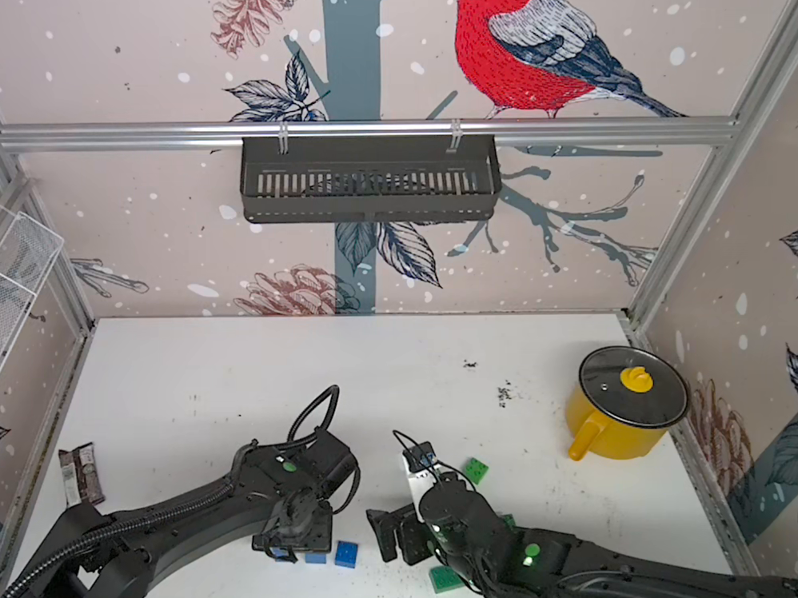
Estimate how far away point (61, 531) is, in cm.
46.9
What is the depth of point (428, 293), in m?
1.23
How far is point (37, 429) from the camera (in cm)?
111.9
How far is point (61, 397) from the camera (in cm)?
117.1
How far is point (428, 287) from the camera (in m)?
1.23
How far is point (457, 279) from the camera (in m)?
1.21
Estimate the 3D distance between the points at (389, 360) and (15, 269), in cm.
71.3
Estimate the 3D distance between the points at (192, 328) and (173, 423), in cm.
24.6
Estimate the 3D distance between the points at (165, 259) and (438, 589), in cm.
78.9
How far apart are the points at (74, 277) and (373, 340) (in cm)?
62.6
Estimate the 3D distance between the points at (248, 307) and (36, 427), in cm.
48.0
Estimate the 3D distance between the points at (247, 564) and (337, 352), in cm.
46.5
